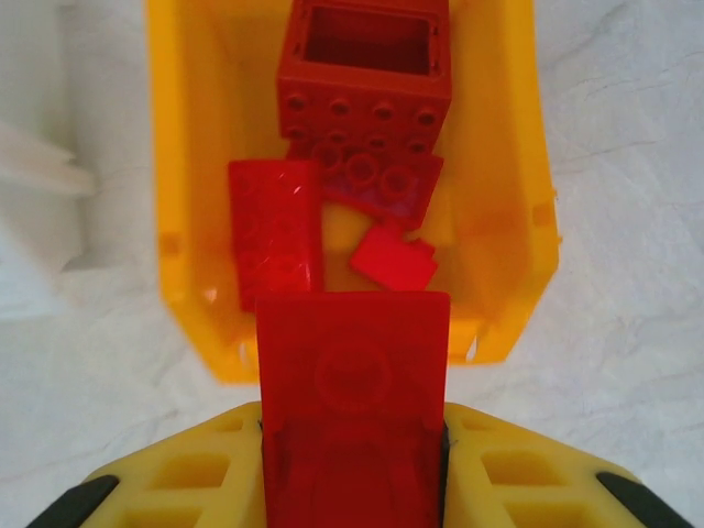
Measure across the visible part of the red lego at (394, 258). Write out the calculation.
Actual size ≈ 3.1 cm
Edge pixels: (362, 240), (430, 279)
Apparent size = √((430 − 362)² + (279 − 240)²) = 78 px
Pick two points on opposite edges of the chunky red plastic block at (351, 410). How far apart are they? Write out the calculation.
Actual size ≈ 3.0 cm
Edge pixels: (262, 410), (442, 410)
Apparent size = 442 − 262 = 180 px
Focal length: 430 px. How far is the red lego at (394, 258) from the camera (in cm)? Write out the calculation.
Depth = focal length × actual size / apparent size = 430 × 3.1 / 78 = 17.1 cm
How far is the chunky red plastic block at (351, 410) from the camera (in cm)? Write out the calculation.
Depth = focal length × actual size / apparent size = 430 × 3.0 / 180 = 7.2 cm
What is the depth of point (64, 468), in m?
0.202
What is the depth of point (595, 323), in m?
0.212
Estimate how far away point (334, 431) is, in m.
0.073
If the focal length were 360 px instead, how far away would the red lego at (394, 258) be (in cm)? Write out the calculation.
Depth = focal length × actual size / apparent size = 360 × 3.1 / 78 = 14.3 cm
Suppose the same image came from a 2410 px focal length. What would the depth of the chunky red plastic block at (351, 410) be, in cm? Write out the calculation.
Depth = focal length × actual size / apparent size = 2410 × 3.0 / 180 = 40.2 cm
